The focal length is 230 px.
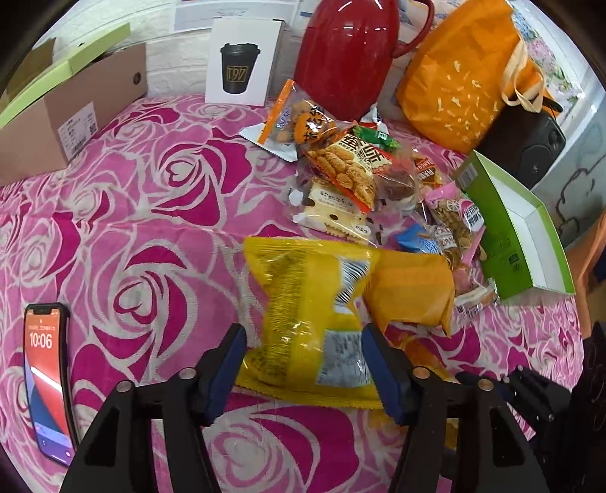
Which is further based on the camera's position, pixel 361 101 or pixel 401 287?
pixel 361 101

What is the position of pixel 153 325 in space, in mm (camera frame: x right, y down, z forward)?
(-101, 40, 130)

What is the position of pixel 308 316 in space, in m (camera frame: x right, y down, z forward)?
(0.002, 0.024, 0.111)

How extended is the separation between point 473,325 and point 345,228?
167 millimetres

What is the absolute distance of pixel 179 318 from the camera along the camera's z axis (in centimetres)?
13.7

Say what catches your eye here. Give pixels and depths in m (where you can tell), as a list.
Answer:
- open green box (503,243): 0.197 m
- cardboard box (75,110)
- red jug (344,57)
- yellow snack bag (303,303): 0.112 m
- black speaker (526,144)
- orange pack (413,288): 0.156 m

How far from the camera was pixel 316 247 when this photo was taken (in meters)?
0.127

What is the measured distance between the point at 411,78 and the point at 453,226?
23.8 cm

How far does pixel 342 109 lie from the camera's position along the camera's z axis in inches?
10.69

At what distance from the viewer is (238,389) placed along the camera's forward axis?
123mm

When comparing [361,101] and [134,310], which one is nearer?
[134,310]

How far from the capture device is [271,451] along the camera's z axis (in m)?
0.109

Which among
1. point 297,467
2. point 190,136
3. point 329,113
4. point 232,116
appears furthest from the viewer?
point 232,116

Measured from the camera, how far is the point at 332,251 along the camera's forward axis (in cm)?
12.8

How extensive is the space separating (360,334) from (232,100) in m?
0.350

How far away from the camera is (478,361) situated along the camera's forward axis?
16.9 cm

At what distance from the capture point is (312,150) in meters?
0.198

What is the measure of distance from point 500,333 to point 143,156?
1.483 feet
